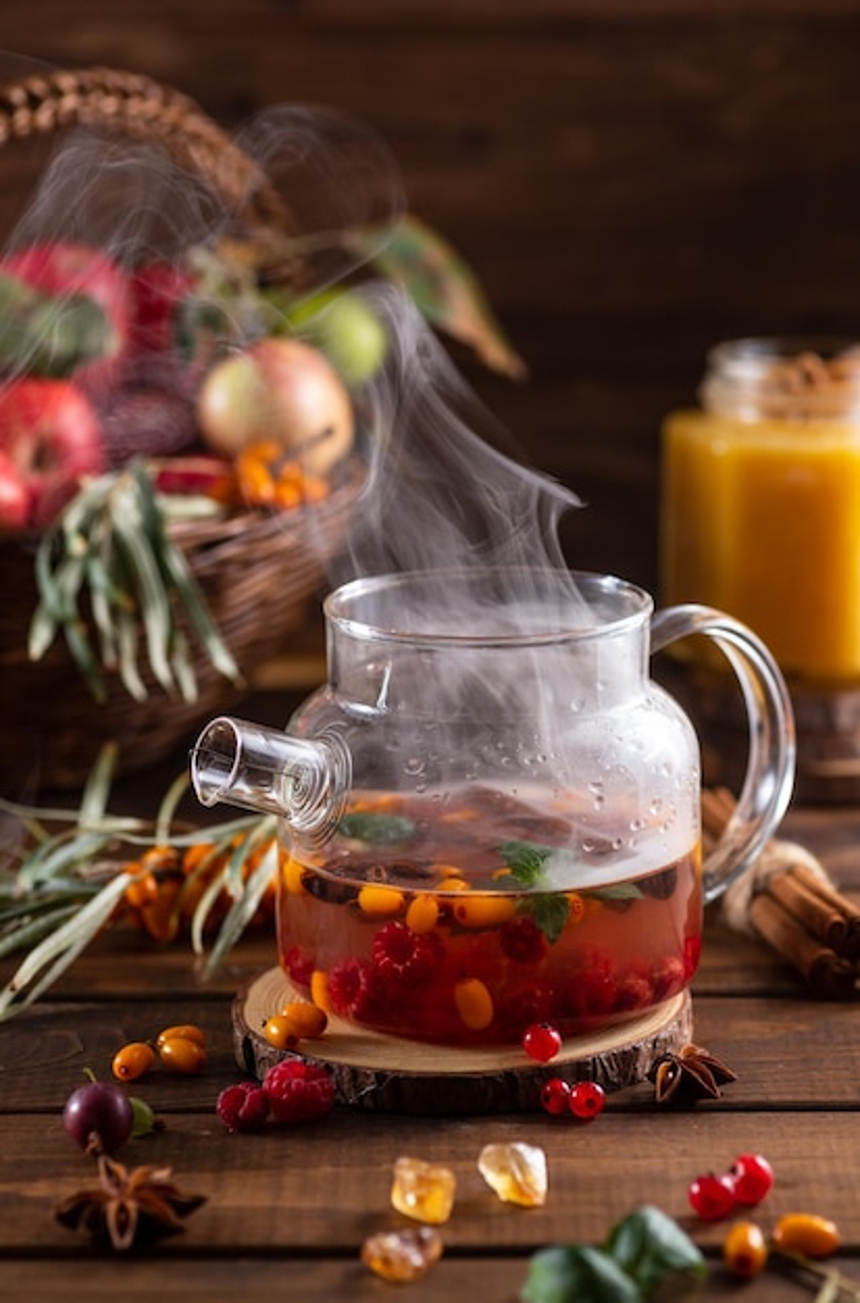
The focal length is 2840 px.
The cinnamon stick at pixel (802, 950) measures 10 mm across.
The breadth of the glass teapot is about 136 mm.
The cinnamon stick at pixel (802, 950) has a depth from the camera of 800 mm.
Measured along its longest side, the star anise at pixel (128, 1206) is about 35 mm.
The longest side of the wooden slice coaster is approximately 111 mm.
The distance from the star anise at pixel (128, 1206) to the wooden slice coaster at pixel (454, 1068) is 97 mm.
